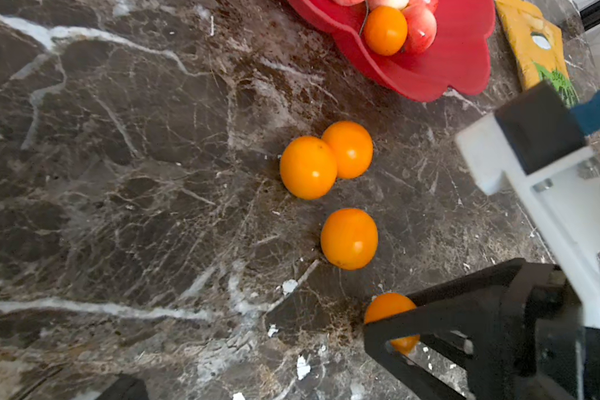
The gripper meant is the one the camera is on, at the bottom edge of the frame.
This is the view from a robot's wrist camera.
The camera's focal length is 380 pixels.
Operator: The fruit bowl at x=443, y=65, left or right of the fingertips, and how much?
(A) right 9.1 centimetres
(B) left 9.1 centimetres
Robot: A
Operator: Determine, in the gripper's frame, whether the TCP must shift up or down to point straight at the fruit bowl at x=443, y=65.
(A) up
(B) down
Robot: A
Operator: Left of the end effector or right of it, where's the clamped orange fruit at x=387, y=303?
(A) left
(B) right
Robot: B
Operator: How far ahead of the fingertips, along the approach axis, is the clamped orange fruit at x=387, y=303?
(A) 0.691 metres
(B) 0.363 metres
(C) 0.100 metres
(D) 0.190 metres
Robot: C
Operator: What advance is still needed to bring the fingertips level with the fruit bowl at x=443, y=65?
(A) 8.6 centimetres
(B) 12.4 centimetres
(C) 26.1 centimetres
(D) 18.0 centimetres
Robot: C
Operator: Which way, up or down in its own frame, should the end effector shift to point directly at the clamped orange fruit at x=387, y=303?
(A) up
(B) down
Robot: B
